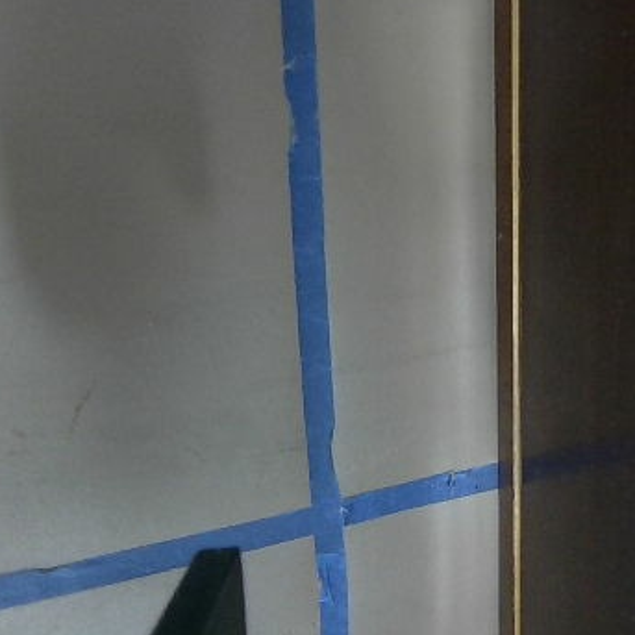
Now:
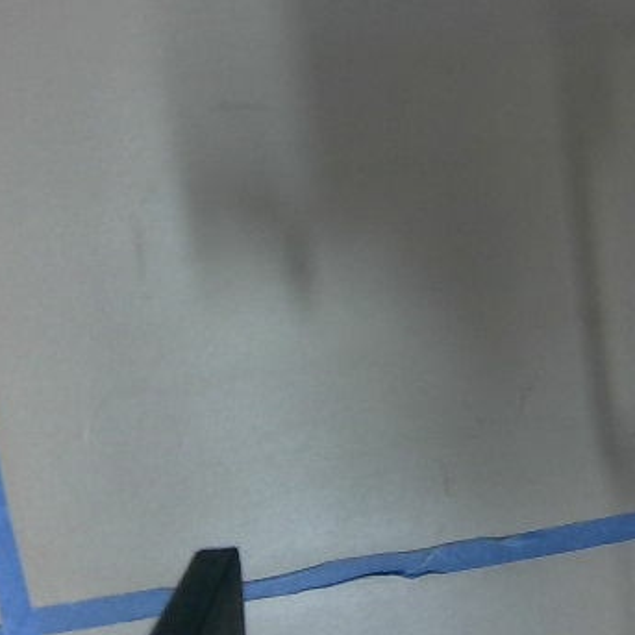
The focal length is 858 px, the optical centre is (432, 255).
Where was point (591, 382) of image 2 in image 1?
[163, 388]
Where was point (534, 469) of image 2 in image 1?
[92, 487]
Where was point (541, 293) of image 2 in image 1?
[102, 287]
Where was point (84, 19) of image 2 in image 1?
out of view
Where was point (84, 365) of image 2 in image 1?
out of view
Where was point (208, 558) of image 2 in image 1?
on the gripper
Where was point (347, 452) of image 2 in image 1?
out of view
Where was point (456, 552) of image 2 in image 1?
out of view
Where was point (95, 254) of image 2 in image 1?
out of view
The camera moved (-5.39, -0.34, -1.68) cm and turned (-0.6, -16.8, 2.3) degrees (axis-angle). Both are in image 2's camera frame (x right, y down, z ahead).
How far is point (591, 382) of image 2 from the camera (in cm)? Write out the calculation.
Same point in image 1: (163, 388)
Lens distortion: small
Corrected for the turn = (163, 388) rotated by (0.6, 16.8, -2.3) degrees = (428, 378)
Disparity in x = 428 - 591 = -163 px
Pixels from centre = 428 - 432 = -4 px
Depth = (focal length × move right - pixels from centre × move ahead) / disparity = (858 × (-5.39) - (-4) × (-1.68)) / (-163) = (-4624.62 - 6.72) / (-163) = -4631.34 / (-163) = 28.4 cm
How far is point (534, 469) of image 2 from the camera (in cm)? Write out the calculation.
Same point in image 1: (92, 487)
Lens distortion: small
Corrected for the turn = (92, 487) rotated by (0.6, 16.8, -2.3) degrees = (369, 470)
Disparity in x = 369 - 534 = -165 px
Pixels from centre = 369 - 432 = -63 px
Depth = (focal length × move right - pixels from centre × move ahead) / disparity = (858 × (-5.39) - (-63) × (-1.68)) / (-165) = (-4624.62 - 105.84) / (-165) = -4730.46 / (-165) = 28.7 cm
